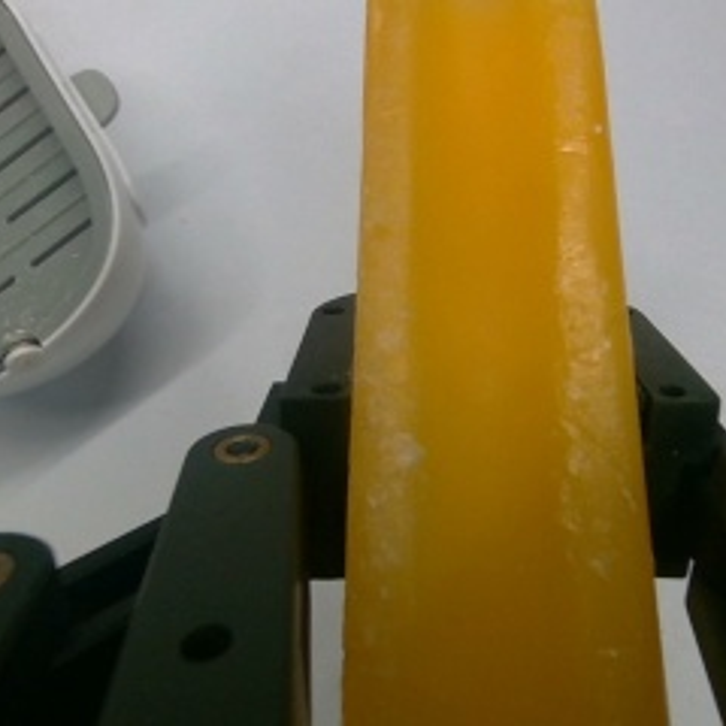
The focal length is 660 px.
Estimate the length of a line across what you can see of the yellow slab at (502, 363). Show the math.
Real size ≈ 3.2 cm
Endpoints: (355, 363), (630, 363)
Size in the image = 630 − 355 = 275 px
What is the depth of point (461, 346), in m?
0.075
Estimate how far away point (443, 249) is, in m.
0.078
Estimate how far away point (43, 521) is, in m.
0.197
